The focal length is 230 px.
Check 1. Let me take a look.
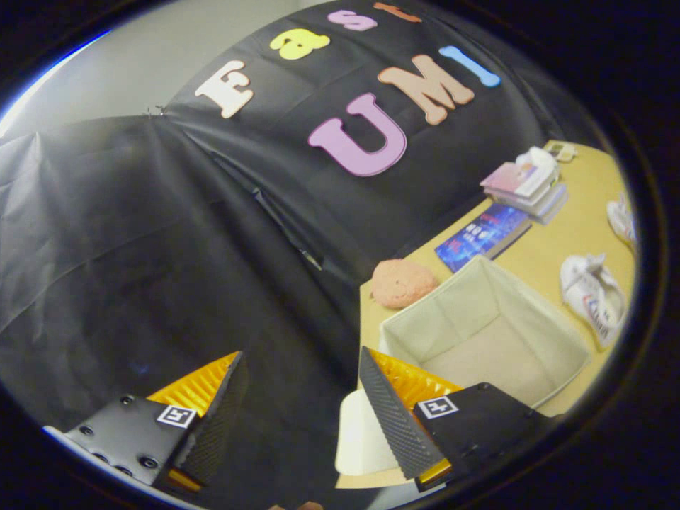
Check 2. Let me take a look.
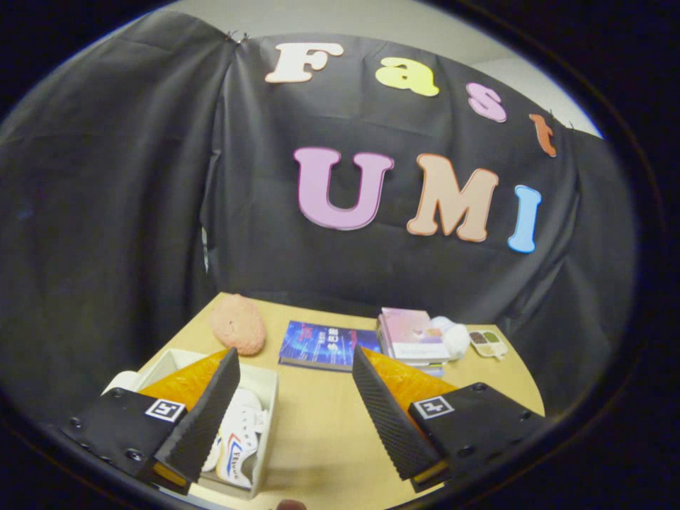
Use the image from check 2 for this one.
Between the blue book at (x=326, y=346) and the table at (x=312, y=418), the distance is 0.224 meters.
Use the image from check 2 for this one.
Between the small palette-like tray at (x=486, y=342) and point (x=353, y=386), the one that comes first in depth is point (x=353, y=386).
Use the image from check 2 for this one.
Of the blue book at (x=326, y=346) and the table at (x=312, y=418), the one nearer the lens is the table.
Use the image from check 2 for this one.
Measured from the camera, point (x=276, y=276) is 0.843 meters away.
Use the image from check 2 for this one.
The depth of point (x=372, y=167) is 0.711 meters.
